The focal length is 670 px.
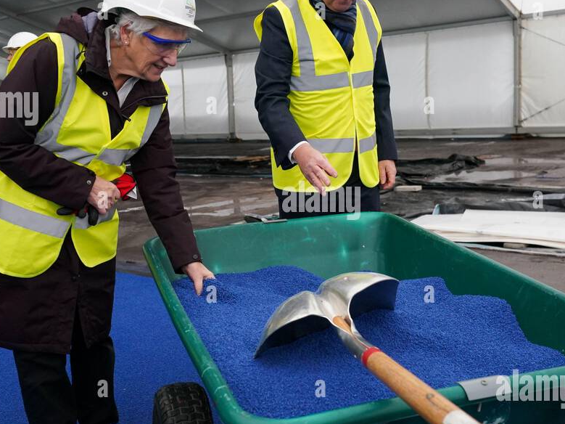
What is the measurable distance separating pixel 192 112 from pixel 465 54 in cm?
815

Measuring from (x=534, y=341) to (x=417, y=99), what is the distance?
13.5 metres

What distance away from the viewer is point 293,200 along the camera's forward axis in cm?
250

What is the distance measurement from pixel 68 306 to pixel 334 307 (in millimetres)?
716

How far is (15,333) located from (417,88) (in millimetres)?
13682

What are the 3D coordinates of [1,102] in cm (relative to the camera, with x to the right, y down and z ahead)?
(-64, -25, 158)

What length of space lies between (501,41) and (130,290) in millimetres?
11351

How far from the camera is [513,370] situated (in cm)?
134

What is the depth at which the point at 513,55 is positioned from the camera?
13086mm

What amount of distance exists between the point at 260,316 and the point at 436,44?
1331 cm

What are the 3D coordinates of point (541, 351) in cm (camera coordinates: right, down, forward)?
(57, 31, 143)

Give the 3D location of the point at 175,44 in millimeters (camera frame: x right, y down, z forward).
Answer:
(-253, -396, 1619)

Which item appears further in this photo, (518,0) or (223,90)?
(223,90)

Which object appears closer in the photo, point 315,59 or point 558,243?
point 315,59

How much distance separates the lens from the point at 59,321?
5.70 feet

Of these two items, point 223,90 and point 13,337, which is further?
point 223,90

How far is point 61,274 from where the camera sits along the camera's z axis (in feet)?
5.70

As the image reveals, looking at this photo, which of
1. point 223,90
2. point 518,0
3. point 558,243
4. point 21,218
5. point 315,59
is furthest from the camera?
point 223,90

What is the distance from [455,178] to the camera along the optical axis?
23.2 ft

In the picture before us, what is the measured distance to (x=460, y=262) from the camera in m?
1.88

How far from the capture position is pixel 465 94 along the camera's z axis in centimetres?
1380

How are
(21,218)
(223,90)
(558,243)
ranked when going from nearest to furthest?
(21,218), (558,243), (223,90)

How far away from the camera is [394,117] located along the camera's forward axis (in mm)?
14802
